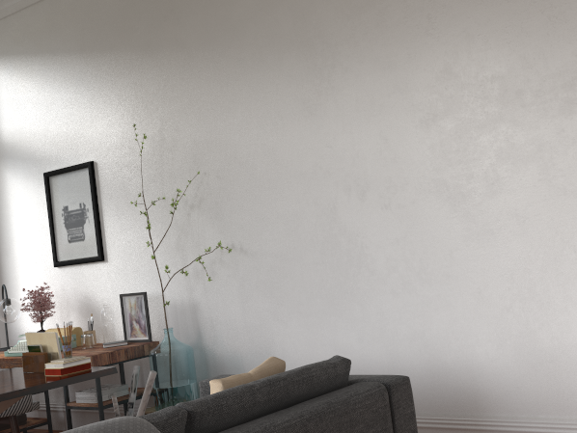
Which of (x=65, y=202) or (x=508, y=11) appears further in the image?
(x=65, y=202)

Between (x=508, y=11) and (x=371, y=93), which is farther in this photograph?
(x=371, y=93)

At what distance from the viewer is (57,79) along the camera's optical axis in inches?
279

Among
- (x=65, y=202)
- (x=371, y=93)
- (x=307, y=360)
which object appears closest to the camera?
(x=371, y=93)

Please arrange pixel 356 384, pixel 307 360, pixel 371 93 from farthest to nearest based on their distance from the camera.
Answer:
1. pixel 307 360
2. pixel 371 93
3. pixel 356 384

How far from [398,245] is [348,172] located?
565 mm

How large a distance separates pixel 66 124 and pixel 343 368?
13.0ft

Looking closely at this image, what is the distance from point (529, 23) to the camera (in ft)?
15.2

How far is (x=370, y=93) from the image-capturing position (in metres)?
5.25

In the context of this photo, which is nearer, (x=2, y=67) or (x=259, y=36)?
(x=259, y=36)

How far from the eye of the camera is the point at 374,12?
521cm

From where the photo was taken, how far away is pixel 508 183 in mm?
4753

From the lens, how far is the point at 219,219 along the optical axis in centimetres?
606

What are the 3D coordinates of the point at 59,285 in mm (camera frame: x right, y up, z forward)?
(-1950, -591, 7205)

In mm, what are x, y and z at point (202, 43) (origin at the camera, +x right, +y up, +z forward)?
(-618, 1234, 6079)

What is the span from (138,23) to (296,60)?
61.3 inches

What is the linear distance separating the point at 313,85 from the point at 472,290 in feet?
5.43

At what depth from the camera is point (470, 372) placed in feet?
16.2

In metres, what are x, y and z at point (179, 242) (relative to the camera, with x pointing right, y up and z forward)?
(-0.80, -0.19, 6.30)

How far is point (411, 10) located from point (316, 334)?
2119mm

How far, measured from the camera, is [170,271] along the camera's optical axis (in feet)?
20.9

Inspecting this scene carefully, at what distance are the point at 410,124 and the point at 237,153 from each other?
4.45ft

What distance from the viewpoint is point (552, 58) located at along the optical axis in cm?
457
